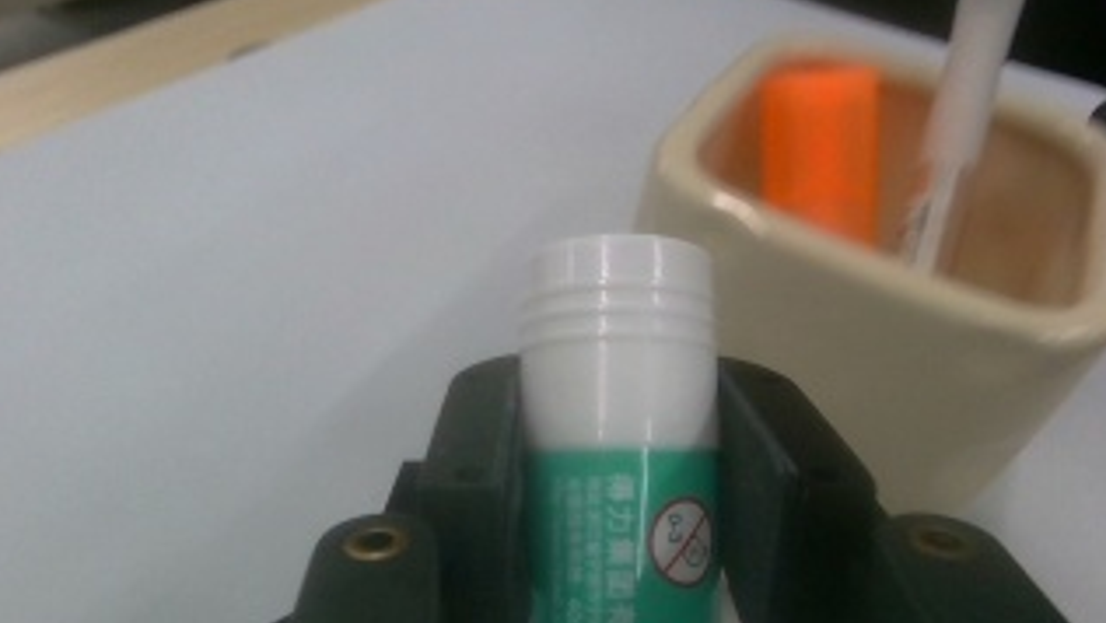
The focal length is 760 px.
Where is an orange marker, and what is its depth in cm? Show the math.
Position in the image: (820, 141)
Opposite edges: (761, 152), (880, 152)
Size in pixels = 880 - 761 = 119 px
Real size ≈ 2.6 cm
Distance = focal length · real size / size in pixels = 760 · 2.6 / 119 = 16.6 cm
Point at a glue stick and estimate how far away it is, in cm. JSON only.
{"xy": [621, 477], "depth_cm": 7.9}
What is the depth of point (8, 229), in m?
0.266
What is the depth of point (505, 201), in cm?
30.4
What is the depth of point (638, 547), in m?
0.078
